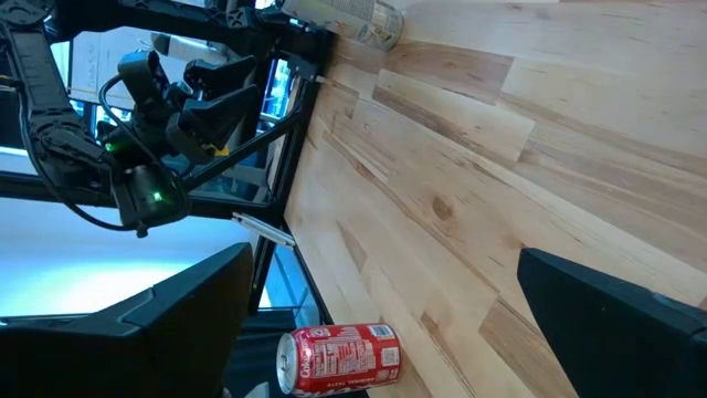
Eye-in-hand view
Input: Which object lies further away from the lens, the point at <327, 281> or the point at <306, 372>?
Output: the point at <327, 281>
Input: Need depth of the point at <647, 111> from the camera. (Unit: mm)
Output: 217mm
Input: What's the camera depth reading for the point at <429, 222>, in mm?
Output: 380mm
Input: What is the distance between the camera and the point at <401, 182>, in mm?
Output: 433mm
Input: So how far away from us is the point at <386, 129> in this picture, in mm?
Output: 478mm
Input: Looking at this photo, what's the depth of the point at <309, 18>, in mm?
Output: 429mm
